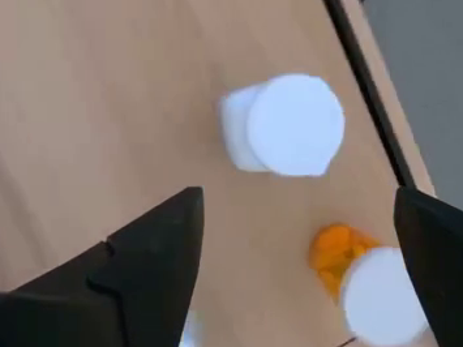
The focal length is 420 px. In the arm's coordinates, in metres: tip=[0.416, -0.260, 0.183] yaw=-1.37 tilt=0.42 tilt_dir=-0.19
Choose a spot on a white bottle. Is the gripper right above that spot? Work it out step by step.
White bottle: pixel (287, 127)
Going straight down, the gripper lands at: (251, 175)
Error right in the picture: about 0.006 m
Error up in the picture: about 0.022 m
Picture right, in the arm's axes = (cos(yaw), sin(yaw)) = (cos(-1.37), sin(-1.37)) = (0.199, -0.980)
Picture up, in the arm's axes = (-sin(yaw), cos(yaw)) = (0.980, 0.199)
Move = error right * picture right + error up * picture up = 0.006 * (0.199, -0.980) + 0.022 * (0.980, 0.199) = (0.023, -0.002) m
New position = tip + move = (0.416, -0.260) + (0.023, -0.002) = (0.439, -0.262) m
Length of the move = sqrt(0.023^2 + (-0.002)^2) = 0.023 m
Lined up (within 0.02 m)? 0.023 >= 0.02, so no
